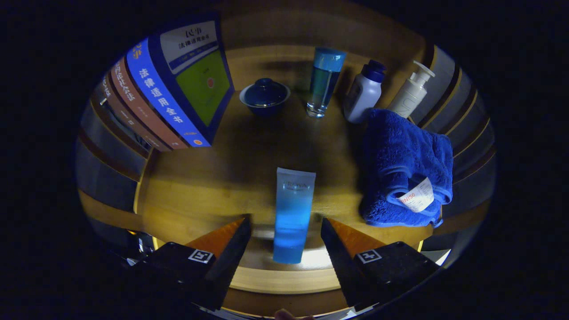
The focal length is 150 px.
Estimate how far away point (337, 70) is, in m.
0.130
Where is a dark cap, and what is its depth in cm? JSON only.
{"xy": [373, 71], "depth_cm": 12.5}
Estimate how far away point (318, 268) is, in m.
0.135
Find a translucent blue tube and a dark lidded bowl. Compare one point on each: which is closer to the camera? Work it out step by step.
Translucent blue tube: at (291, 214), depth ≈ 14.0 cm
Dark lidded bowl: at (265, 96), depth ≈ 18.2 cm
Depths: 14.0 < 18.2
Closer to the camera: translucent blue tube
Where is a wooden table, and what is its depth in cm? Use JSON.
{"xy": [199, 186], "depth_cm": 17.6}
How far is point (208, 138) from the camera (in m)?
0.193
